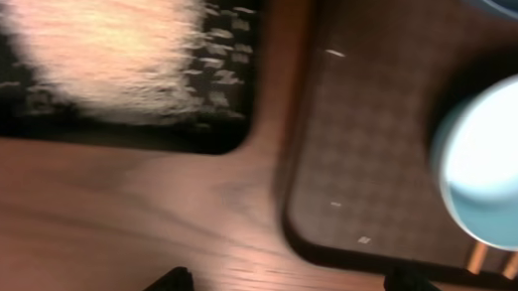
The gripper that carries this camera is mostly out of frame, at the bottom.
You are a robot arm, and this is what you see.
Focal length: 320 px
Distance from the claw tips to the bowl at (517,153) is estimated at 10.1 inches.
